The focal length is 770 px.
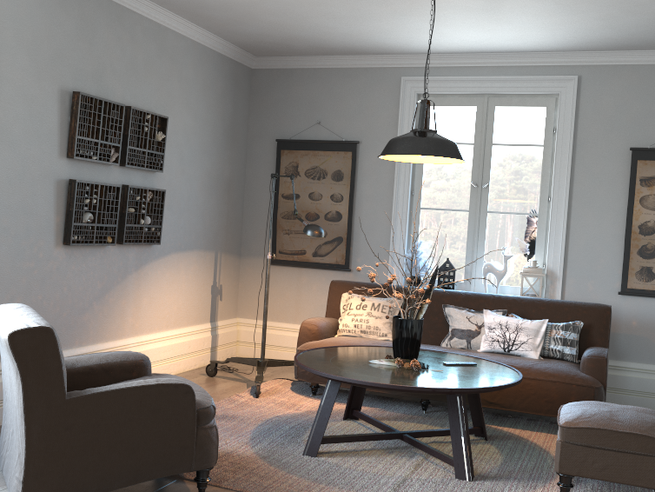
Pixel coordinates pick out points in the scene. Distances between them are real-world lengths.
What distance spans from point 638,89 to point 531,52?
872mm

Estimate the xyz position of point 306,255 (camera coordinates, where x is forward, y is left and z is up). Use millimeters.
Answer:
(6876, 190, -90)

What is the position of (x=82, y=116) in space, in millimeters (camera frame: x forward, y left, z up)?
(4828, 1530, 809)

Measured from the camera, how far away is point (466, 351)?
17.6 ft

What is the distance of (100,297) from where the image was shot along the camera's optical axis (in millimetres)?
5231

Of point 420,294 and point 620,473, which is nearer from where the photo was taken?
point 620,473

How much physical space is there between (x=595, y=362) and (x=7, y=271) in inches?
144

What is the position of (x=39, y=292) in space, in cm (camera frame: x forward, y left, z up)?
(468, 175, -28)

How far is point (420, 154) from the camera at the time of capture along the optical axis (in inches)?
164

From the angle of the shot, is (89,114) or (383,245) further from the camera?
(383,245)

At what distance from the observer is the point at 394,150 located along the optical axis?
167 inches

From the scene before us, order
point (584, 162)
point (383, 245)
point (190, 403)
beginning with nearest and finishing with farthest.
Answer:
point (190, 403) < point (584, 162) < point (383, 245)

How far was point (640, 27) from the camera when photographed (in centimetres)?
525

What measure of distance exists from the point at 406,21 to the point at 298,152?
1786 millimetres

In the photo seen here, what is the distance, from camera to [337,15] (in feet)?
17.9

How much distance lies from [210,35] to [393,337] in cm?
316

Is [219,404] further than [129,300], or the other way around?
[129,300]

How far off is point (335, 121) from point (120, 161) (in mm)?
2174

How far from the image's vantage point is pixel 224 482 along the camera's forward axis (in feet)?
11.9

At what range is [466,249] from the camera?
644 centimetres

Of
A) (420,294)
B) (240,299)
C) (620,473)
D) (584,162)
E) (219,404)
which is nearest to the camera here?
(620,473)

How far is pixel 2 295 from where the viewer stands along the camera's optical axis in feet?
14.4

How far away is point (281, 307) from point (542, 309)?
7.99 ft
